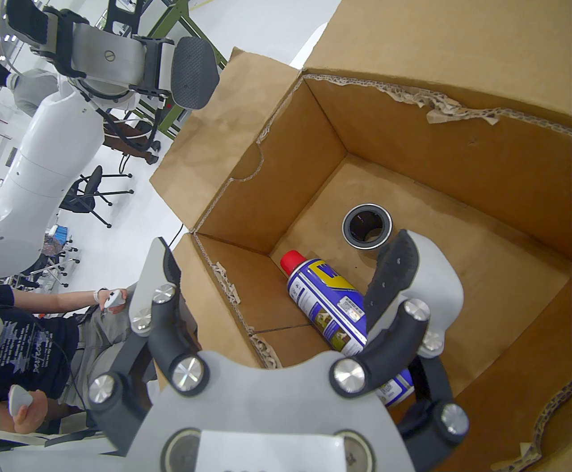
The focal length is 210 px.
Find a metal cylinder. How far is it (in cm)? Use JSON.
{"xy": [368, 226], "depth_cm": 25.7}
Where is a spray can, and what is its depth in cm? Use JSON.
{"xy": [326, 299], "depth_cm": 23.1}
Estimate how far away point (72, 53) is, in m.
0.154
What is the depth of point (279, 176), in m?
0.298
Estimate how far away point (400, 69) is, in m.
0.151
